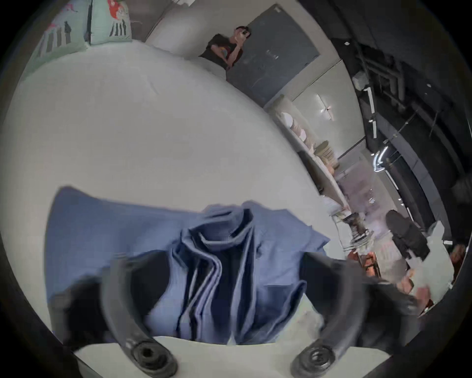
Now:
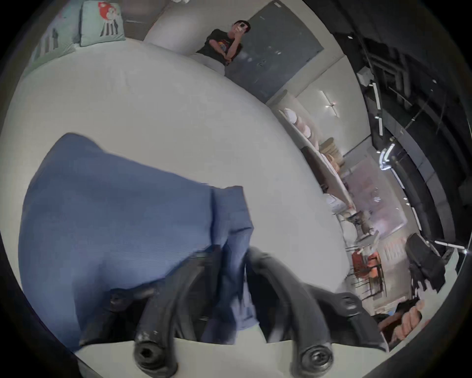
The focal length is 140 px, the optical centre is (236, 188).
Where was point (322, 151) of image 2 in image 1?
[317, 154]
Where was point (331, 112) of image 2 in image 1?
[326, 115]
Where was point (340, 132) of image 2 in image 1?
[335, 135]
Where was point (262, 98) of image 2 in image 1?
[260, 102]
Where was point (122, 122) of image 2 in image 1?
[165, 129]
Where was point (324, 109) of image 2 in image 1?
[320, 112]
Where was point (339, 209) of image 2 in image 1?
[334, 210]
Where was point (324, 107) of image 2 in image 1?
[319, 111]
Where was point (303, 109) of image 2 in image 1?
[299, 112]
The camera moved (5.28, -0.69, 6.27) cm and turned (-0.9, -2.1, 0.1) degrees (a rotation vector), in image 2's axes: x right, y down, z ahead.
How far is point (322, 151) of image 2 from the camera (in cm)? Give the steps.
In image 1: (317, 154)
Lens distortion: too large to triangulate
Estimated depth ≈ 383.6 cm
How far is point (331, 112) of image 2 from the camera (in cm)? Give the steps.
In image 1: (326, 115)
Lens distortion: too large to triangulate
Estimated depth ≈ 283.9 cm
